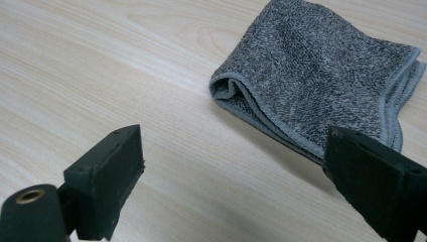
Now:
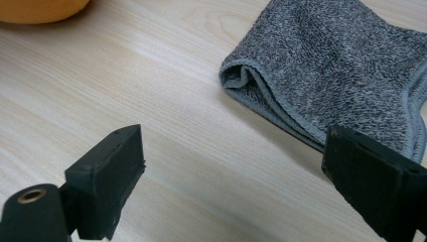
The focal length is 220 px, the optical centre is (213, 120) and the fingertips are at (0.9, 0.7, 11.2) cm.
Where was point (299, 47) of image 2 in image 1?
[284, 59]
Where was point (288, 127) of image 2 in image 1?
[274, 134]
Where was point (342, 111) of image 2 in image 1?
[322, 118]
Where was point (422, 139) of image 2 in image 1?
[398, 142]
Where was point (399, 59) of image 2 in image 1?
[376, 69]
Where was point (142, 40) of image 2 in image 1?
[139, 56]
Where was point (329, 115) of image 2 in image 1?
[310, 122]
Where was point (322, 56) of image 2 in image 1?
[304, 68]
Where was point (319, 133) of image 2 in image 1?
[301, 139]
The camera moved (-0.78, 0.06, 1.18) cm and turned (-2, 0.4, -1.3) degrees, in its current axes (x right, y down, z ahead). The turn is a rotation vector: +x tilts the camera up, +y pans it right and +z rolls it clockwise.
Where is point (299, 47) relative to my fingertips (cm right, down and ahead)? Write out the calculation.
Match in image 1: (284, 59)
Lens distortion: small
Corrected for the turn = (284, 59) rotated by (2, -0.4, 1.3) degrees = (284, 52)
Shift in x = 284 - 299 = -15 px
Pixels from centre = 284 - 213 = 71 px
Depth = (focal length × move right - pixels from centre × move ahead) / shift = (220 × (-0.78) - 71 × 1.18) / (-15) = (-171.6 - 83.78) / (-15) = -255.38 / (-15) = 17.0 cm
Right of the camera = (x - centre x) × depth / focal length = (299 - 213) × 17.0 / 220 = 6.6 cm
Down from the camera = (y - centre y) × depth / focal length = (47 - 120) × 17.0 / 220 = -5.6 cm
From the fingertips = (right, down, depth) - fingertips = (6.6, -5.6, 17.0) - (0.9, 0.7, 11.2) = (5.7, -6.3, 5.8) cm
Between the fingers? no
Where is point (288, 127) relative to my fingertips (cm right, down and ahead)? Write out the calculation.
Match in image 1: (274, 134)
Lens distortion: small
Corrected for the turn = (274, 134) rotated by (2, -0.4, 1.3) degrees = (272, 128)
Shift in x = 272 - 288 = -16 px
Pixels from centre = 272 - 213 = 59 px
Depth = (focal length × move right - pixels from centre × move ahead) / shift = (220 × (-0.78) - 59 × 1.18) / (-16) = (-171.6 - 69.62) / (-16) = -241.22 / (-16) = 15.1 cm
Right of the camera = (x - centre x) × depth / focal length = (288 - 213) × 15.1 / 220 = 5.1 cm
Down from the camera = (y - centre y) × depth / focal length = (127 - 120) × 15.1 / 220 = 0.5 cm
From the fingertips = (right, down, depth) - fingertips = (5.1, 0.5, 15.1) - (0.9, 0.7, 11.2) = (4.2, -0.2, 3.9) cm
Between the fingers? no
